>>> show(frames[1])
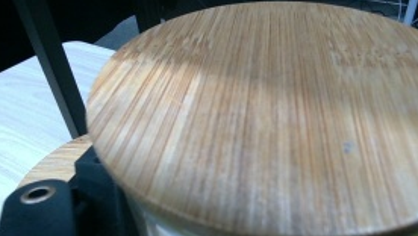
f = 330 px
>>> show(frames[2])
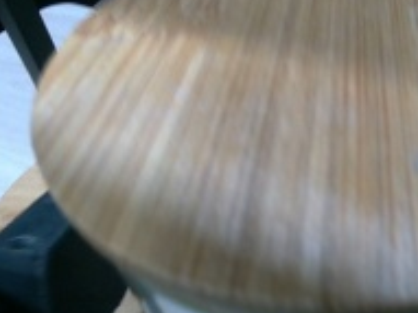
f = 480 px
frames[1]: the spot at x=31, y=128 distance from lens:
33 centimetres
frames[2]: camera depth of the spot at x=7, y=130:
35 centimetres
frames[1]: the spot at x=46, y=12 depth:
16 centimetres
